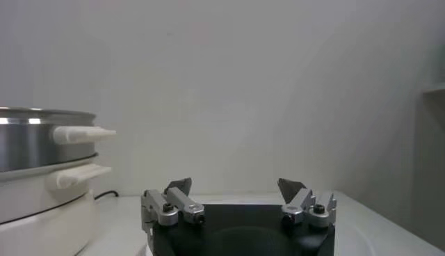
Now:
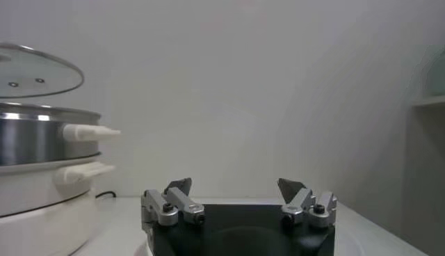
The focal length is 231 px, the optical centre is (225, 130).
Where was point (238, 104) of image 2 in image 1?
[238, 98]
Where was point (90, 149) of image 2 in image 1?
[86, 150]
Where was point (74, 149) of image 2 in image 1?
[67, 153]
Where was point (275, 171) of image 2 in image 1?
[279, 166]
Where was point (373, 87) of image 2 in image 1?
[378, 76]
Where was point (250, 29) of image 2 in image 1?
[249, 20]
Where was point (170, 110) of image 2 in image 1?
[169, 106]
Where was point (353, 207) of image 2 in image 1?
[359, 200]
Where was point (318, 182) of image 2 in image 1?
[322, 176]
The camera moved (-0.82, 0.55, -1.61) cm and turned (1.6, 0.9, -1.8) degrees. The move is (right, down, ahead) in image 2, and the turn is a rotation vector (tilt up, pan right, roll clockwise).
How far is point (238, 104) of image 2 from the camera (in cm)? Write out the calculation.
Same point in image 1: (238, 98)
Lens distortion: small
With the camera's turn undone = (238, 98) rotated by (-1.6, -0.9, 1.8) degrees = (235, 105)
Parallax in x = 235 - 238 = -3 px, too small to triangulate
Estimated depth ~ 68.1 cm
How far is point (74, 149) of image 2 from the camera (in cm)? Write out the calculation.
Same point in image 1: (67, 153)
Lens distortion: small
With the camera's turn undone = (67, 153) rotated by (-1.6, -0.9, 1.8) degrees = (60, 155)
Parallax in x = 60 - 74 = -14 px
Pixels from centre = 60 - 225 = -165 px
Depth = (focal length * move right - pixels from centre * move ahead) / parallax = (231 * (-0.82) - (-165) * (-1.61)) / (-14) = (-189.42 - 265.65) / (-14) = -455.07 / (-14) = 32.5 cm
